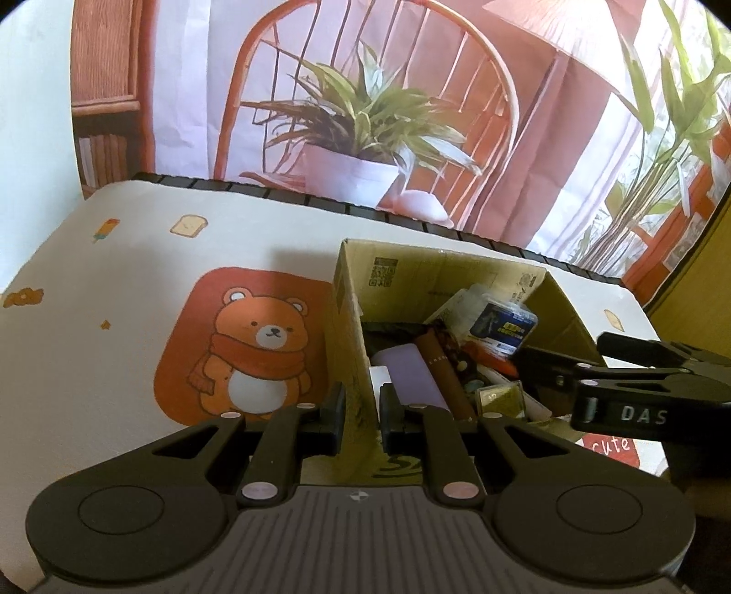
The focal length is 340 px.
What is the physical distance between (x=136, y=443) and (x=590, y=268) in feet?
2.430

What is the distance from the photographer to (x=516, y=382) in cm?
26.2

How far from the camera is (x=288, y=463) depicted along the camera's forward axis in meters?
0.067

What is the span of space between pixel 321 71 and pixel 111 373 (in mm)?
414

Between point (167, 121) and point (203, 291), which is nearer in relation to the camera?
point (203, 291)

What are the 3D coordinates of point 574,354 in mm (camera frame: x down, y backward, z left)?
(40, -252, -183)

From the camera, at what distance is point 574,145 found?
38.9cm

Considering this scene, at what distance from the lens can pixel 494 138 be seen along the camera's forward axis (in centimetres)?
40.7

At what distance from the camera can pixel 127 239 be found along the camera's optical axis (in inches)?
12.99

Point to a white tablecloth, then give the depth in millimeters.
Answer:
(114, 320), 254 millimeters

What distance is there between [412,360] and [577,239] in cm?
46.3

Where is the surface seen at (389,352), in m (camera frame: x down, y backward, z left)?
(0.034, -0.257, -0.020)

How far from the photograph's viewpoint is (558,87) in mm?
332

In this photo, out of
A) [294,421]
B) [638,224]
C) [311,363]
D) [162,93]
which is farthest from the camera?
[638,224]

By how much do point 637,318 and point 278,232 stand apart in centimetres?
63.0

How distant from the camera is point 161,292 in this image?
29.2cm

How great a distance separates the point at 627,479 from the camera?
49 mm
